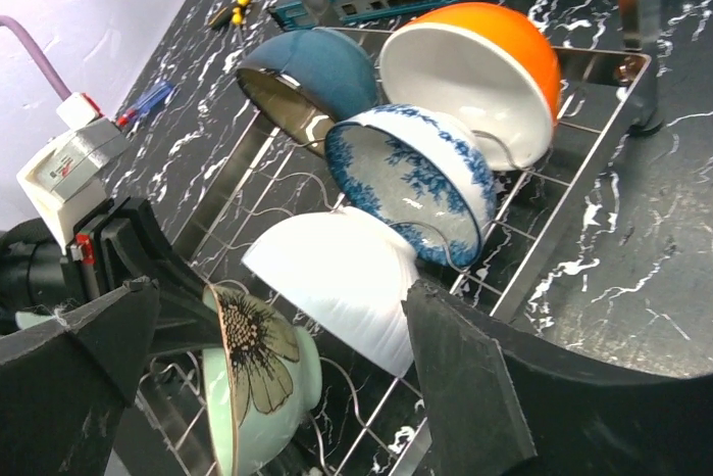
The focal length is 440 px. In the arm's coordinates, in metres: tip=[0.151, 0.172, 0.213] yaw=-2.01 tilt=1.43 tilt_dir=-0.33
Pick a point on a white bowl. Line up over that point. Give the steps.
White bowl: pixel (333, 260)
Going straight down, the gripper lands at: (464, 385)
Error right in the image ~ -0.016 m
Error up in the image ~ 0.041 m
Image right, in the arm's axes = (cos(yaw), sin(yaw)) = (cos(-2.01), sin(-2.01)) = (-0.425, -0.905)
Image up, in the arm's axes = (-sin(yaw), cos(yaw)) = (0.905, -0.425)
Move = error right * image right + error up * image up = -0.016 * (-0.425, -0.905) + 0.041 * (0.905, -0.425) = (0.044, -0.003) m
New position = tip + move = (0.151, 0.172) + (0.044, -0.003) = (0.195, 0.169) m
Length of the move = sqrt(0.044**2 + (-0.003)**2) = 0.044 m
Already lined up (within 0.02 m)? 0.044 >= 0.02, so no
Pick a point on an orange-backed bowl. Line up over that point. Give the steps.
Orange-backed bowl: pixel (468, 59)
Going straight down, the gripper lands at: (464, 385)
Error right in the image ~ 0.068 m
Error up in the image ~ 0.156 m
Image right, in the arm's axes = (cos(yaw), sin(yaw)) = (cos(-2.01), sin(-2.01)) = (-0.425, -0.905)
Image up, in the arm's axes = (-sin(yaw), cos(yaw)) = (0.905, -0.425)
Move = error right * image right + error up * image up = 0.068 * (-0.425, -0.905) + 0.156 * (0.905, -0.425) = (0.112, -0.128) m
New position = tip + move = (0.151, 0.172) + (0.112, -0.128) = (0.263, 0.044) m
Length of the move = sqrt(0.112**2 + (-0.128)**2) = 0.170 m
Already lined up (within 0.02 m)? 0.170 >= 0.02, so no
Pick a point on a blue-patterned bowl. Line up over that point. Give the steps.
Blue-patterned bowl: pixel (408, 167)
Going straight down, the gripper lands at: (464, 385)
Error right in the image ~ 0.006 m (measured parallel to the ground, though from here the point appears left of the landing spot)
Error up in the image ~ 0.140 m
Image right, in the arm's axes = (cos(yaw), sin(yaw)) = (cos(-2.01), sin(-2.01)) = (-0.425, -0.905)
Image up, in the arm's axes = (-sin(yaw), cos(yaw)) = (0.905, -0.425)
Move = error right * image right + error up * image up = 0.006 * (-0.425, -0.905) + 0.140 * (0.905, -0.425) = (0.124, -0.065) m
New position = tip + move = (0.151, 0.172) + (0.124, -0.065) = (0.275, 0.107) m
Length of the move = sqrt(0.124**2 + (-0.065)**2) = 0.140 m
Already lined up (within 0.02 m)? 0.140 >= 0.02, so no
